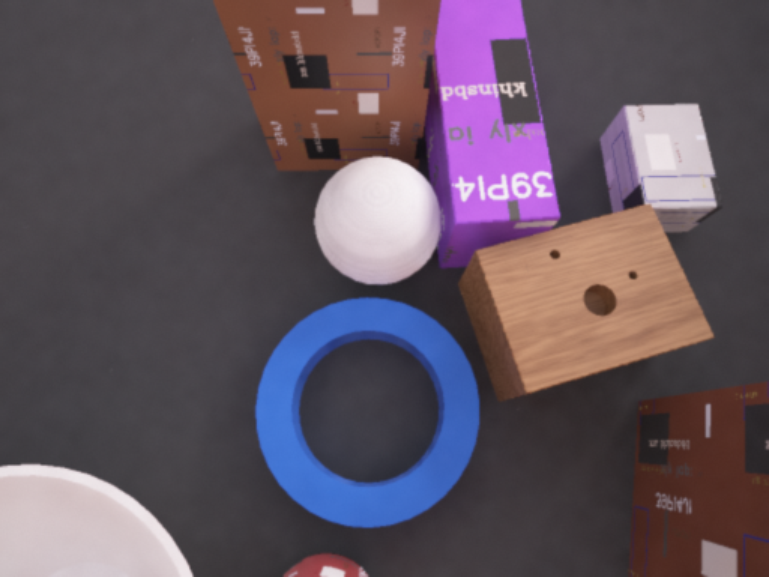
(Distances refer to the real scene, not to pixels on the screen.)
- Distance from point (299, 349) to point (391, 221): 8 cm
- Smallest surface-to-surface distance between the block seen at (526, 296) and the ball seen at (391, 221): 2 cm
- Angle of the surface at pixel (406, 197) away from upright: 65 deg
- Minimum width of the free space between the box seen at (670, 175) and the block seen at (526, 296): 1 cm
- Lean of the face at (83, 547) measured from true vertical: 43 deg
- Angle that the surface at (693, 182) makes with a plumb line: 90 deg
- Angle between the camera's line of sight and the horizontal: 73 deg
